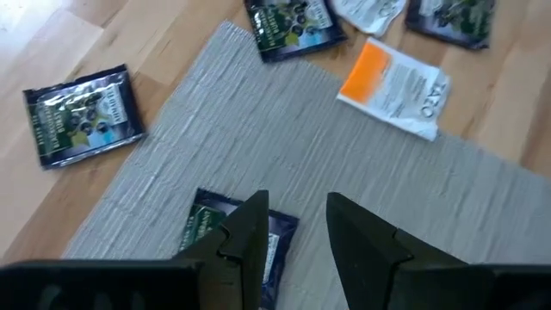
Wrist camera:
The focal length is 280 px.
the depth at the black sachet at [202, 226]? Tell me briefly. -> The range from the camera to the black sachet at [202, 226] is 7.7 inches.
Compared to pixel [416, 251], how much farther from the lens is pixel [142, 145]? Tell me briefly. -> The extra depth of pixel [142, 145] over pixel [416, 251] is 5.8 inches.
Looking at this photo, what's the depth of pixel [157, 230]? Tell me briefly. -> From where the picture was taken, pixel [157, 230] is about 7.7 inches away.
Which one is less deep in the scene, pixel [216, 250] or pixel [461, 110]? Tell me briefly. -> Depth-wise, of pixel [216, 250] and pixel [461, 110], the nearer is pixel [216, 250].
